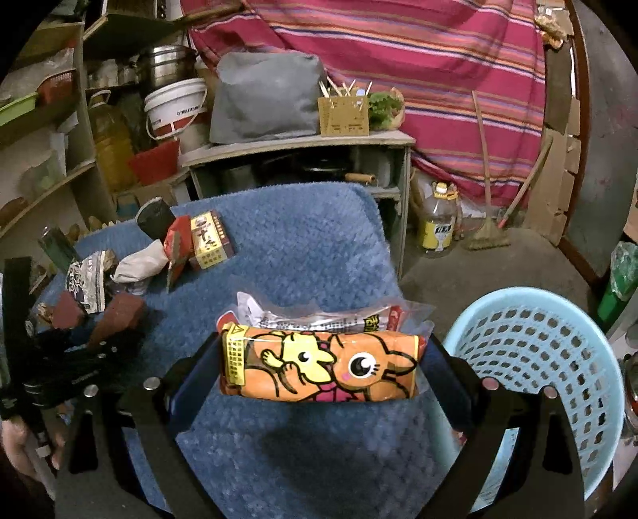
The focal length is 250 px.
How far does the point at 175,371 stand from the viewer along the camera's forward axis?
2.81 inches

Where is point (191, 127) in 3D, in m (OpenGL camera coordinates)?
(-0.535, 0.560, -0.810)

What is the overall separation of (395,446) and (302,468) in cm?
5.8

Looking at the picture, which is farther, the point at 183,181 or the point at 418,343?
the point at 183,181

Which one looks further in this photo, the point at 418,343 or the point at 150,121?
the point at 150,121

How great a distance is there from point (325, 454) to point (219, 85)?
3.418ft

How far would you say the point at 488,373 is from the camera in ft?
0.865

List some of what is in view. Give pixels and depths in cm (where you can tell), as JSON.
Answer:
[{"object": "light blue perforated basket", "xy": [530, 359]}, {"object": "small broom", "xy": [489, 236], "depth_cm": 107.1}, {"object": "clear crinkled wrapper", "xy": [325, 323]}, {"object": "orange cartoon-printed snack packet", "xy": [319, 367], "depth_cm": 9.9}, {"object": "yellow-labelled bottle", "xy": [439, 224], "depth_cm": 96.1}]

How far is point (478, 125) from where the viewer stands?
0.914 metres

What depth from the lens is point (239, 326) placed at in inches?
4.35

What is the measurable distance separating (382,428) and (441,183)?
103.2 centimetres

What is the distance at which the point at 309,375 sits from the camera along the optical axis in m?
0.098

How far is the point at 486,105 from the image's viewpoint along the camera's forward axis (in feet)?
2.768

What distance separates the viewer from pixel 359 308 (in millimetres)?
212

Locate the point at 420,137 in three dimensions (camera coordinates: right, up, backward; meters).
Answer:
(0.484, 0.602, -1.004)

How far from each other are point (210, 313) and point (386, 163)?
71.9 cm

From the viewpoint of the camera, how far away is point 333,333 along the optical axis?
0.344 feet

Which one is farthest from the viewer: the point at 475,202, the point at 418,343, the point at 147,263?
the point at 475,202
